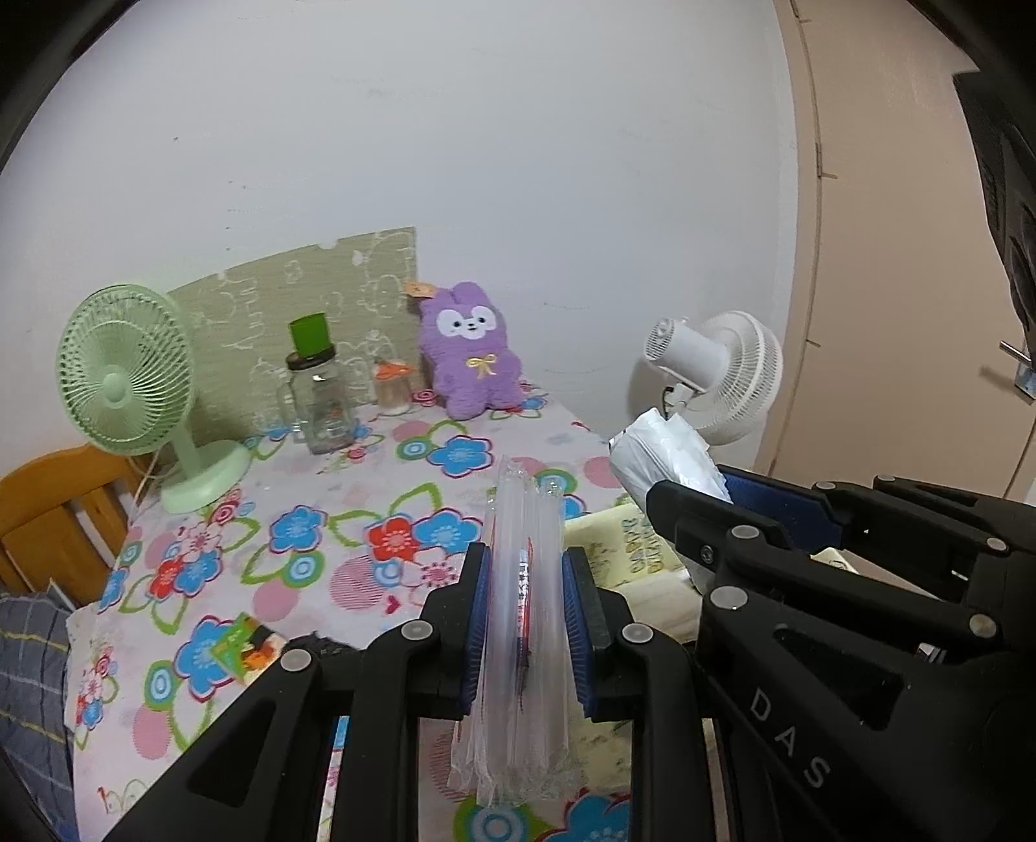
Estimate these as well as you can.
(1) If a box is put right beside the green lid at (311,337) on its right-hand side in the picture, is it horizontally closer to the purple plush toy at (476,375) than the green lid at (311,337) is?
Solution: yes
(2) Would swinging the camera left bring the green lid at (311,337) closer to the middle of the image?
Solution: yes
